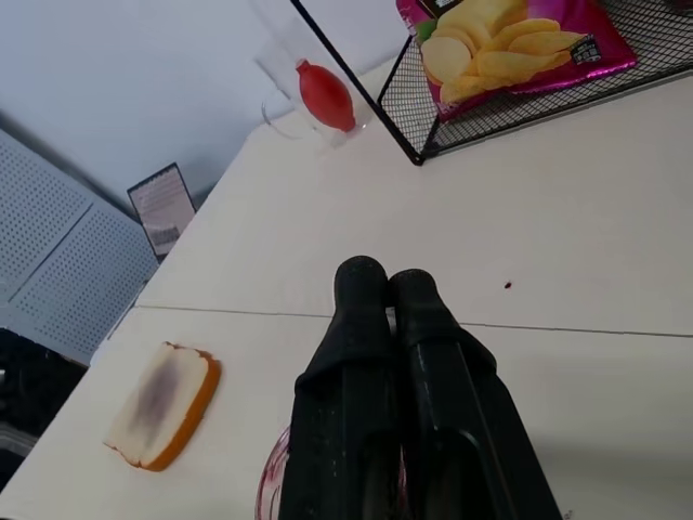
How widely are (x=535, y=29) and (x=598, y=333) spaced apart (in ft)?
0.65

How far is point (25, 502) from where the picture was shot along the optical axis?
48.0 cm

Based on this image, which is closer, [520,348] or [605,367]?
[605,367]

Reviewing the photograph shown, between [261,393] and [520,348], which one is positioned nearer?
[520,348]

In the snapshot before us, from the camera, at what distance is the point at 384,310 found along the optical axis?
0.09 meters

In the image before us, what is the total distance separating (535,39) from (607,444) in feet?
0.80

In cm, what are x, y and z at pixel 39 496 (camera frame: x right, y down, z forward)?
(-33.6, 26.6, 46.5)

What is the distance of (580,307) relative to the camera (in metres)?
0.20

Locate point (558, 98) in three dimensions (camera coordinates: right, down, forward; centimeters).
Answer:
(15.4, -11.4, 29.8)

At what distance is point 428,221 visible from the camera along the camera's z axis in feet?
1.05

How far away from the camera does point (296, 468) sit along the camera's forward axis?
0.197 ft

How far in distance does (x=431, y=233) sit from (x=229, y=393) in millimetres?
209

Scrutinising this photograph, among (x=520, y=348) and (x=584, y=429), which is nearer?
(x=584, y=429)

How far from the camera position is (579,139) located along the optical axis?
270 mm

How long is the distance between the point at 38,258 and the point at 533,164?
5.065 ft

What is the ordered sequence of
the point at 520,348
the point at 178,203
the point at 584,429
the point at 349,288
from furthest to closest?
the point at 178,203 > the point at 520,348 > the point at 584,429 > the point at 349,288

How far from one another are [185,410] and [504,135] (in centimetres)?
33.9

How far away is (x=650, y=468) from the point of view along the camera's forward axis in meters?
0.15

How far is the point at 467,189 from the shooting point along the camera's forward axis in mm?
312

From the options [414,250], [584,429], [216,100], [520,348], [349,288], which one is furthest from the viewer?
[216,100]

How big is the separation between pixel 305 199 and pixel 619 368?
36.7cm

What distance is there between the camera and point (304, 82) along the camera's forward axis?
0.48 m

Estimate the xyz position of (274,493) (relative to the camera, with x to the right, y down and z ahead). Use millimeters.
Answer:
(-23, 82, 147)
